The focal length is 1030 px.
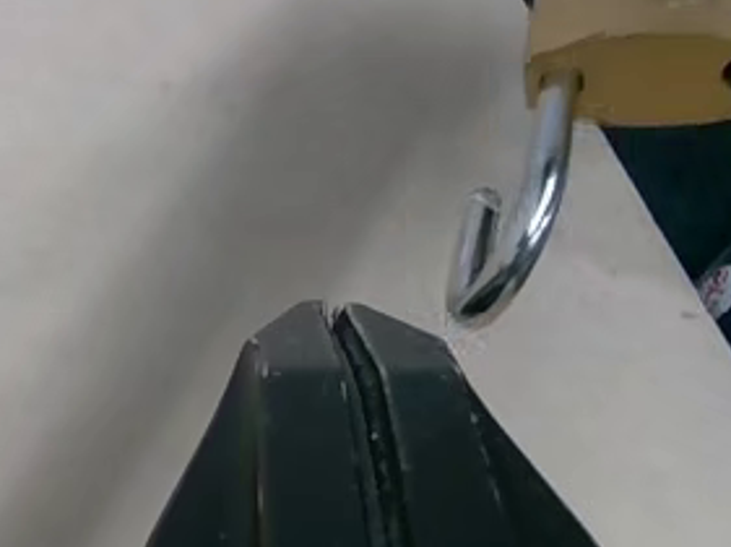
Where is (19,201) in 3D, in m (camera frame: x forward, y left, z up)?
(0.190, 0.066, 0.014)

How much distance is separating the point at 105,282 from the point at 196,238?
0.089 feet

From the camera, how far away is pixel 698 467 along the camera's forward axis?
9.22 inches

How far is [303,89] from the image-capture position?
0.268 meters

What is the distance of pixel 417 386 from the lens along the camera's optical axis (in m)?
0.076

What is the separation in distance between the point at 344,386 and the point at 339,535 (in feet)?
0.046

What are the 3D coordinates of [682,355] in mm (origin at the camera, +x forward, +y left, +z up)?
(265, -78, -20)

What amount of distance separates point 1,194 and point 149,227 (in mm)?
30

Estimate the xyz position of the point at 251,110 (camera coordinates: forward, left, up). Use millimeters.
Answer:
(250, 28, 40)

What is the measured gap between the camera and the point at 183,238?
0.206 m

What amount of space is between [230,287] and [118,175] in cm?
3.4

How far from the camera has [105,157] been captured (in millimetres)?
212

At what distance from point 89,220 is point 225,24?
0.097 meters

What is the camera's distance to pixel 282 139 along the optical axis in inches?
9.74

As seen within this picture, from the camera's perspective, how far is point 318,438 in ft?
0.234

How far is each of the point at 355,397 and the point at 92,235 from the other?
0.129 metres

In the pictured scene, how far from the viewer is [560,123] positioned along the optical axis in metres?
0.105

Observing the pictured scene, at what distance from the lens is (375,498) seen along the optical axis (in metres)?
0.068
